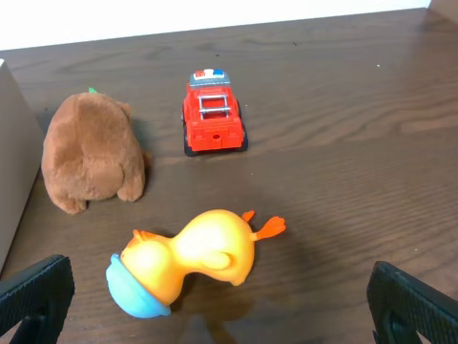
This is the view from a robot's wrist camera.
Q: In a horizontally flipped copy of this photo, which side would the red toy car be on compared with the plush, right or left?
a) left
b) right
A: a) left
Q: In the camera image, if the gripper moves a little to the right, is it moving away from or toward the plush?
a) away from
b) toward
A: a) away from
